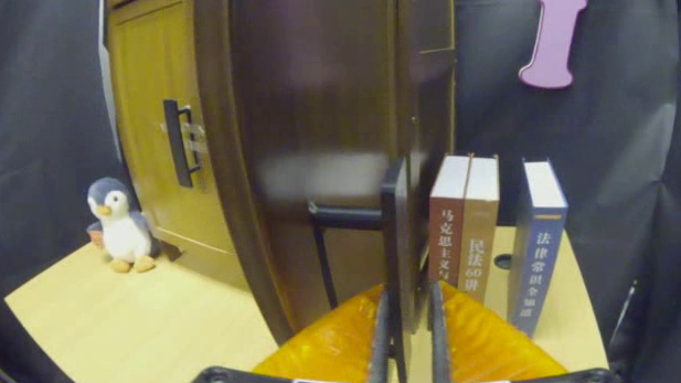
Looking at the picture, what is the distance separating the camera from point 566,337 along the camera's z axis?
419 millimetres

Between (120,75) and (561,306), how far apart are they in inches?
35.29

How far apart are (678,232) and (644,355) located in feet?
1.307

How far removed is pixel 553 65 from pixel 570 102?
12.0 cm

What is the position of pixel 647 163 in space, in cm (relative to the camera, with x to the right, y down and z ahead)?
(83.9, -5.9, 69.4)

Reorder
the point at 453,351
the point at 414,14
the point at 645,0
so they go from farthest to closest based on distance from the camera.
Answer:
1. the point at 645,0
2. the point at 414,14
3. the point at 453,351

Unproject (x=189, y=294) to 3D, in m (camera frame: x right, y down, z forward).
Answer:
(-0.320, 0.243, 0.652)

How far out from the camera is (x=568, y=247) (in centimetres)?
63.2

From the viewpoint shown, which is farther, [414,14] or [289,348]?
[414,14]

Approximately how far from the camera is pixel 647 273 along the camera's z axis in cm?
68.4

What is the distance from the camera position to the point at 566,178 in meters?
0.820

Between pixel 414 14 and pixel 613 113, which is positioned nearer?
pixel 414 14

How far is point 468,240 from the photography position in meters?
0.410

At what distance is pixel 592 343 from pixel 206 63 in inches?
23.36

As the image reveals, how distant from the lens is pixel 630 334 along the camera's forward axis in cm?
69.6

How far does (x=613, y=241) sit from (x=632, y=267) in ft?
0.468

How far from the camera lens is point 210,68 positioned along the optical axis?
94mm

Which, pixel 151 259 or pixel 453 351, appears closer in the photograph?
pixel 453 351

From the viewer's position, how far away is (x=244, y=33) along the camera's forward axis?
9.9 cm

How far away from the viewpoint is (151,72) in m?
0.479

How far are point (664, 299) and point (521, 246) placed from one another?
59.3 cm

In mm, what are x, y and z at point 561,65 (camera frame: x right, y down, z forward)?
(537, -348, 685)

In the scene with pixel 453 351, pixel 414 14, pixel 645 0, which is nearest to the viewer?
pixel 453 351
